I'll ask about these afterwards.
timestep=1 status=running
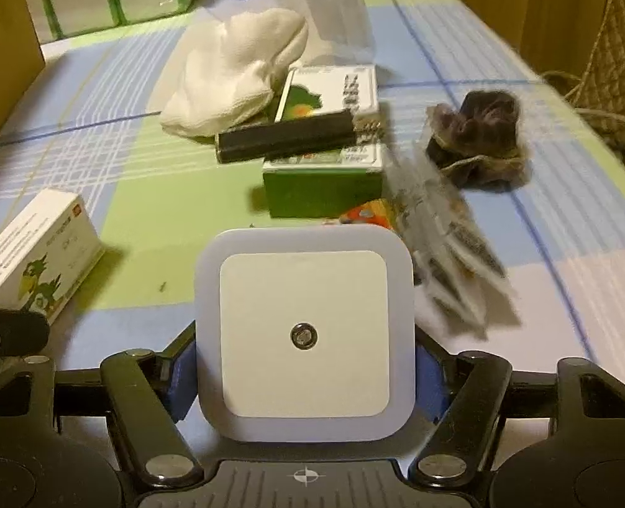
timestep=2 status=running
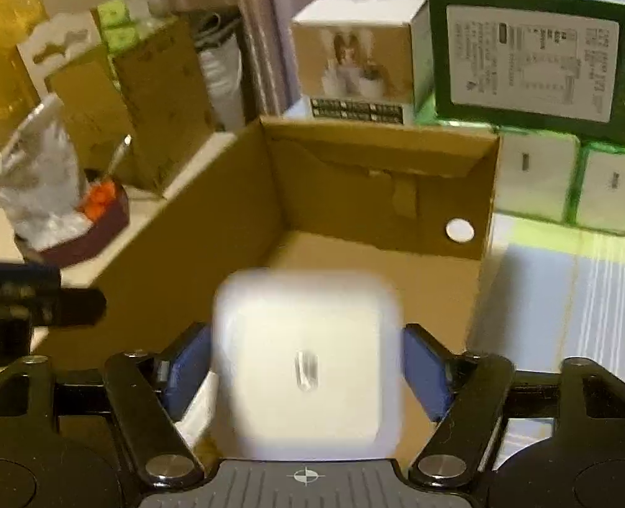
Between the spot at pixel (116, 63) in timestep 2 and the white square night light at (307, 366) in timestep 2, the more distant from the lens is the spot at pixel (116, 63) in timestep 2.
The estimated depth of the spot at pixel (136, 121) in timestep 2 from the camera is 108.4 cm.
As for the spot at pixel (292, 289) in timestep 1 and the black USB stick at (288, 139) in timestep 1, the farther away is the black USB stick at (288, 139) in timestep 1.
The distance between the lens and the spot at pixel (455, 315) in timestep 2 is 36.8 cm.
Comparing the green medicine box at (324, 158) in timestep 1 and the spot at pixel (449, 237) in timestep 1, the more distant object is the green medicine box at (324, 158) in timestep 1.
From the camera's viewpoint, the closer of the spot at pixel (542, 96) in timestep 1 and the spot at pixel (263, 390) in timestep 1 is the spot at pixel (263, 390) in timestep 1.
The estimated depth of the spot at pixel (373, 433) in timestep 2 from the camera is 11.6 cm.
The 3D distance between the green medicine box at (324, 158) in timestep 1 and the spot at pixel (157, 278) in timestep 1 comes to 9.8 cm.
